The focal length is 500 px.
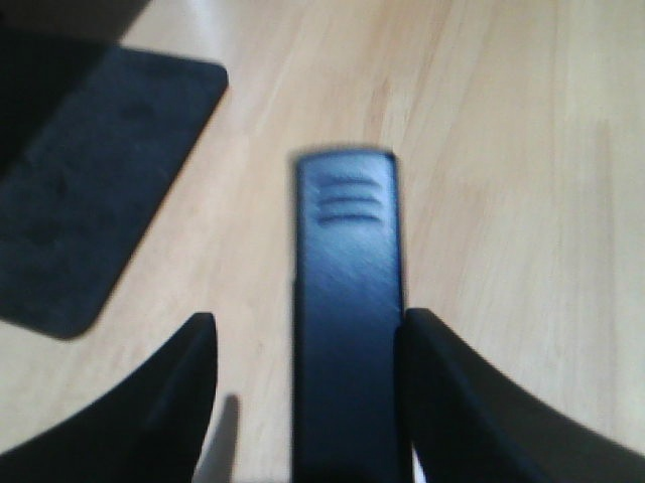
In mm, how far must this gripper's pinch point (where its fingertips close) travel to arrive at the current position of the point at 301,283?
20

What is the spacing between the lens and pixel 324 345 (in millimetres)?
121

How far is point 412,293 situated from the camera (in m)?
0.214

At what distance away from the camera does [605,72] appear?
27.3 centimetres

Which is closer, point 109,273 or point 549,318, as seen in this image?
point 549,318

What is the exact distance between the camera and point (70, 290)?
24.0 centimetres

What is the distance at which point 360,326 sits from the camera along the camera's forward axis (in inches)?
4.84

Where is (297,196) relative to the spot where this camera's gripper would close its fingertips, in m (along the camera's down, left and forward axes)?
(-0.038, 0.004, 0.023)

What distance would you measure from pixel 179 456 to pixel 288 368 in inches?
4.92

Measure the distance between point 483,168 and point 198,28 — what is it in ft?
0.744

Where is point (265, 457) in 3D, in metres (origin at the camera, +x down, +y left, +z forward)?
(0.090, 0.017, 0.192)

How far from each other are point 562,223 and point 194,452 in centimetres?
19.2

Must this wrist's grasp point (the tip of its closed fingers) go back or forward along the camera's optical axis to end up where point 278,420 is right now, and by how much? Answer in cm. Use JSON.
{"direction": "forward", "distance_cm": 7.7}

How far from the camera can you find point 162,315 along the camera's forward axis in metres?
0.227

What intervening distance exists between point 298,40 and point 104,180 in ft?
0.503

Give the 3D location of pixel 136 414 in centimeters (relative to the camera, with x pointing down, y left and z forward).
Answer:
(2.8, 2.5, 7.3)

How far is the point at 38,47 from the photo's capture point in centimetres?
35.0

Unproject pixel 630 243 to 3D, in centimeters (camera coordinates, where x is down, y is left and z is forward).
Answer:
(0.9, -13.7, 21.4)

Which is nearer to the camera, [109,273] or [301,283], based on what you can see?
[301,283]

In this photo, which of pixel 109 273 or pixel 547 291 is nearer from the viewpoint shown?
pixel 547 291

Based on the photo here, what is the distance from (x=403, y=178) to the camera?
0.817 ft

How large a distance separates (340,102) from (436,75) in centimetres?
5.8

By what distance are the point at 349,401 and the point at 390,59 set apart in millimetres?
239

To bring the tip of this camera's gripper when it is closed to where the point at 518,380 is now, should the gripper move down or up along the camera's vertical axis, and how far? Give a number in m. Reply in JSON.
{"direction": "down", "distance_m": 0.030}

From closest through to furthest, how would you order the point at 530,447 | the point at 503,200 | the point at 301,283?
the point at 530,447 → the point at 301,283 → the point at 503,200

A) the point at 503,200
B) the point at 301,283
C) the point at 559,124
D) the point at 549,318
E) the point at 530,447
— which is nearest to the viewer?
the point at 530,447

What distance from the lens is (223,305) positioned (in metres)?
0.225
